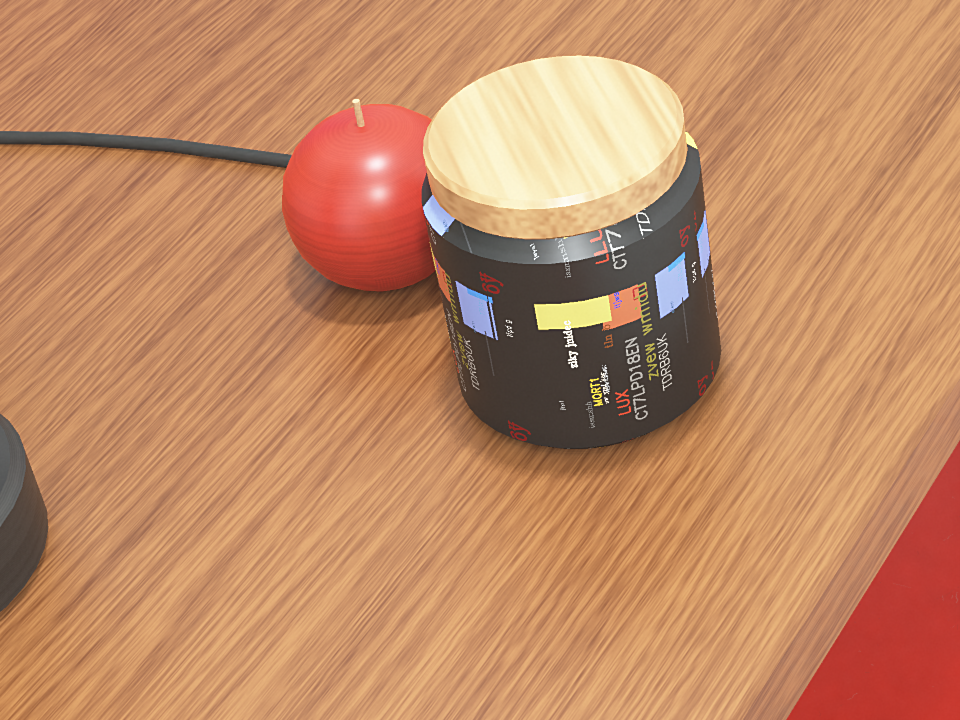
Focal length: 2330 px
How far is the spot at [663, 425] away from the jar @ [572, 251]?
3.4 inches.
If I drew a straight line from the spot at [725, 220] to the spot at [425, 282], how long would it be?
4.4 inches.
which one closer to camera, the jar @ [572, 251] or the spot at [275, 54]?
The jar @ [572, 251].
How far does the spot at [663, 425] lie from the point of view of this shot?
30.1 inches.
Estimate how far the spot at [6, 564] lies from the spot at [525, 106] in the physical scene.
8.6 inches.
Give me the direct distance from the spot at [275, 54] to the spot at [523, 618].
14.0 inches.
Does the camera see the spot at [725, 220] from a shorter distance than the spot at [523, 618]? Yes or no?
No.
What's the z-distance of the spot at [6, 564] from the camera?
28.9 inches.
